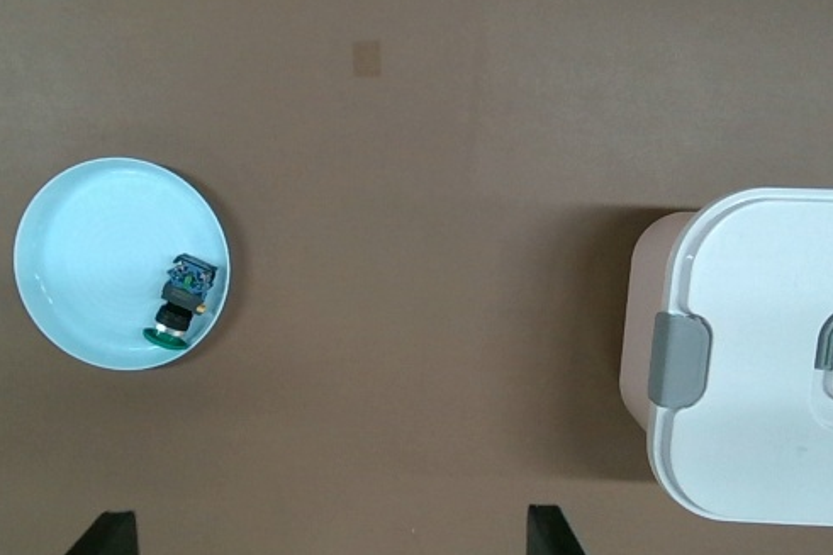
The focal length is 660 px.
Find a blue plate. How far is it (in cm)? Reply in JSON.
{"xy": [85, 263], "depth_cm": 57.8}
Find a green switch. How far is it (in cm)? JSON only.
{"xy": [182, 313], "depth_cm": 56.4}
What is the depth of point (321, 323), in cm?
59.3
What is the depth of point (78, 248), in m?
0.576
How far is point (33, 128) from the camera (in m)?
0.566
